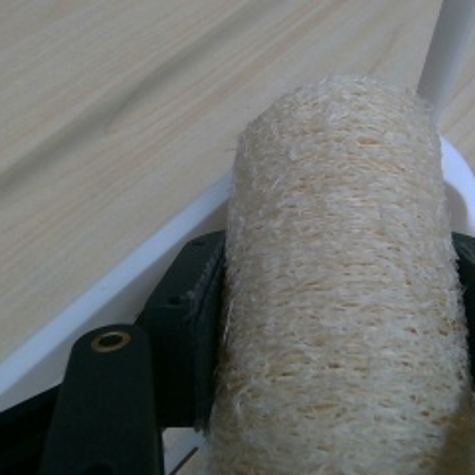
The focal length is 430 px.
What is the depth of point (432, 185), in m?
0.073
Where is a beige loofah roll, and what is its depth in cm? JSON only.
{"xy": [345, 400], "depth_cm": 5.2}
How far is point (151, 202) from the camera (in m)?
0.134
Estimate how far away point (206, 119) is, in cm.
14.8
